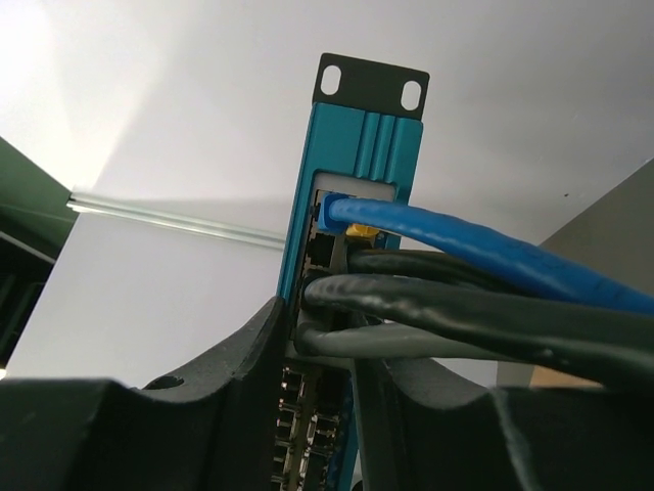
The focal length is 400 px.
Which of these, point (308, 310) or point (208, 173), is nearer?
point (308, 310)

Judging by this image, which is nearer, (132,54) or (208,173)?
(132,54)

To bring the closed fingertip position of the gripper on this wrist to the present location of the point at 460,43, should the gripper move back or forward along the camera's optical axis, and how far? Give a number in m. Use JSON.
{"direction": "forward", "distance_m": 0.187}

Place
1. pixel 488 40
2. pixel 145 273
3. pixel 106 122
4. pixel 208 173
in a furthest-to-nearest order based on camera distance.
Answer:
pixel 145 273
pixel 208 173
pixel 106 122
pixel 488 40

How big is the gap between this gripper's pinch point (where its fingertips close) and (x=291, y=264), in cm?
1.8

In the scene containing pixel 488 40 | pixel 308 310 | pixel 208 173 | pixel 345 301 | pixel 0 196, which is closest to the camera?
pixel 345 301

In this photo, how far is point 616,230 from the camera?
44.4cm

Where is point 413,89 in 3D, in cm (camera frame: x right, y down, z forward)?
(3.4, -6.3, 15.7)

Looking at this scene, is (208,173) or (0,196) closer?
(208,173)

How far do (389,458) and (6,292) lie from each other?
298.0 centimetres

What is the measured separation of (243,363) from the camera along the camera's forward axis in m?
0.084

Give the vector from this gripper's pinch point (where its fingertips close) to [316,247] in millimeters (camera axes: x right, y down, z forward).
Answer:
(-1, -21, 10)

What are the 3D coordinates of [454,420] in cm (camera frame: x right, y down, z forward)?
(1.4, 1.9, 4.3)

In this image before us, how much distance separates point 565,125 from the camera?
39.4 centimetres

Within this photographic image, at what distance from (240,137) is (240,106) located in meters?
0.063

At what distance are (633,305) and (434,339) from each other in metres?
0.030

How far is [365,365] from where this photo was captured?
0.327ft

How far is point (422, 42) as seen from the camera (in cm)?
34.2

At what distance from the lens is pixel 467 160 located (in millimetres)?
478

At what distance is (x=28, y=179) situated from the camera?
4.153 feet

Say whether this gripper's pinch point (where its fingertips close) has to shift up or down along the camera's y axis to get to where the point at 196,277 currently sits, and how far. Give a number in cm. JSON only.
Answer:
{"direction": "down", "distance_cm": 4.0}

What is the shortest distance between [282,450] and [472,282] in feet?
0.372

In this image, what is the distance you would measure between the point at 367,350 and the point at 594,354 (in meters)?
0.048

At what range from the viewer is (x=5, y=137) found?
66.9cm

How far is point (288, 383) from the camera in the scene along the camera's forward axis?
0.155 metres

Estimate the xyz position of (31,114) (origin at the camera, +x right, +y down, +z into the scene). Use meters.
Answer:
(-0.435, -0.198, 0.582)

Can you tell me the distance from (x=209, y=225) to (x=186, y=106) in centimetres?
37.2
